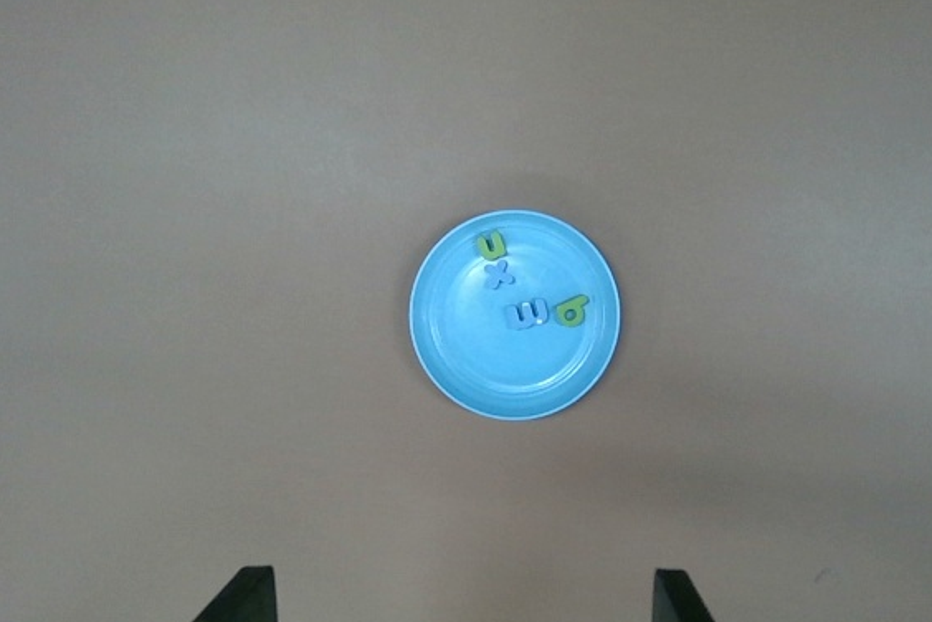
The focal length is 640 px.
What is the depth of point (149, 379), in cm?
65.8
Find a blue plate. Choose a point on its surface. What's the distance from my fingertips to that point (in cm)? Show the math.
Where the fingertips would meet: pixel (464, 605), depth ≈ 16.4 cm
Blue plate: pixel (516, 301), depth ≈ 62.4 cm
Ahead = object depth - fingertip depth = 62.4 - 16.4 = 46.0 cm
Right of the fingertips ≈ 2.2 cm
Down from the fingertips ≈ -12.1 cm
Distance = √(ahead² + right² + down²) = √(46.0² + 2.2² + (-12.1)²) = 47.6 cm
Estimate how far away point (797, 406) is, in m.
0.638
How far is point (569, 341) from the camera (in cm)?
62.7
